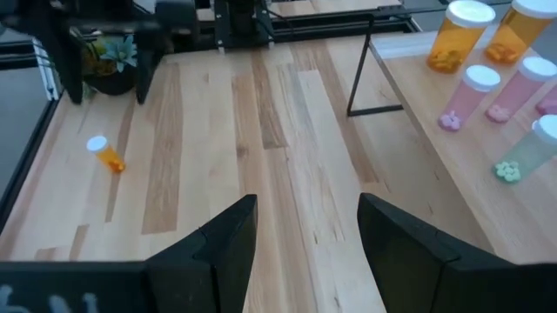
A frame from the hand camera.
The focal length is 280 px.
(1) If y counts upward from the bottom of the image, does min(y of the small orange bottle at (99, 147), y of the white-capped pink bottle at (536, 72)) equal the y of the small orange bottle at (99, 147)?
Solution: Yes.
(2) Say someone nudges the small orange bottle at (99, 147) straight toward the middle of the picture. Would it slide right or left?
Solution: Right.
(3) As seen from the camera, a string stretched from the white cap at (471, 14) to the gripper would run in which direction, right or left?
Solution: Left.
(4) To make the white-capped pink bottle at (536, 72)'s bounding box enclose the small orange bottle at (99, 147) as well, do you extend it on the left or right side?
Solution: Left.
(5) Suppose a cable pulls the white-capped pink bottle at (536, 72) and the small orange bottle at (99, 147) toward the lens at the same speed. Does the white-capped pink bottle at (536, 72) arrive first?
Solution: Yes.
